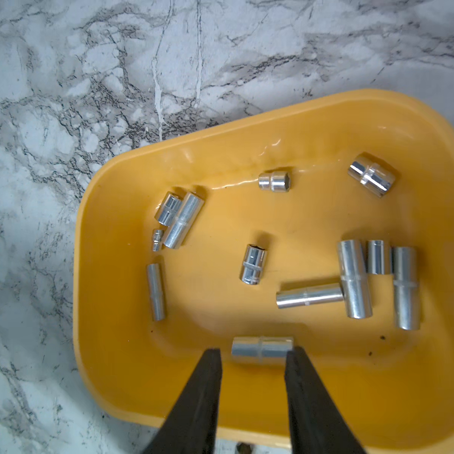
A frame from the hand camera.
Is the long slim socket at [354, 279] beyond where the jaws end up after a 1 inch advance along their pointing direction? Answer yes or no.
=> yes
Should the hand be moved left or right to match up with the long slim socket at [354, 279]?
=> right
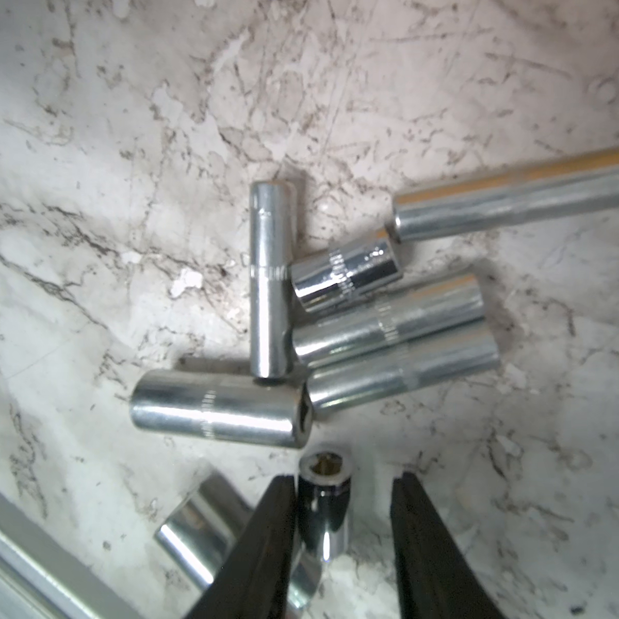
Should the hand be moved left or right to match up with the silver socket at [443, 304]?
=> right
